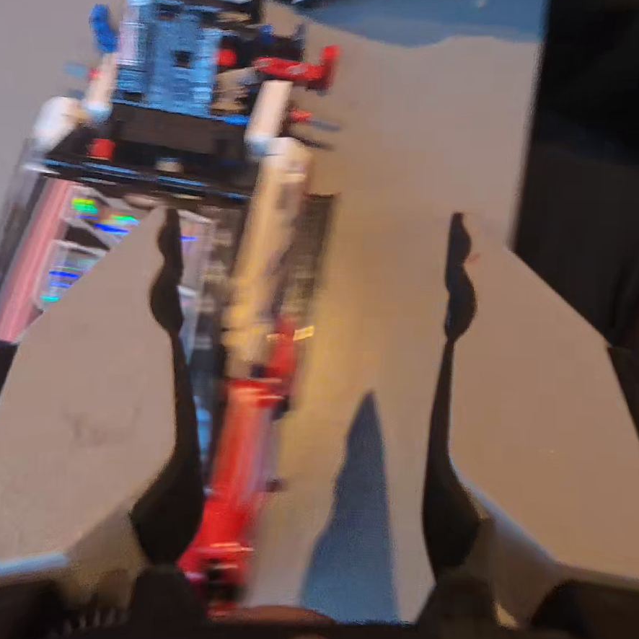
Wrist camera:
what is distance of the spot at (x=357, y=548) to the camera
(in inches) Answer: about 9.3 inches
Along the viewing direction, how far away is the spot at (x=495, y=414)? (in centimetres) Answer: about 8.1 centimetres
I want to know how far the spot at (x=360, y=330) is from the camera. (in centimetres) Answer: about 26.1 centimetres
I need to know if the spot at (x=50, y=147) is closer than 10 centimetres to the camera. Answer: no
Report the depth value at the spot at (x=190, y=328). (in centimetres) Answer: about 18.3 centimetres
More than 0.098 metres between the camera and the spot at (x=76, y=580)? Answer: no
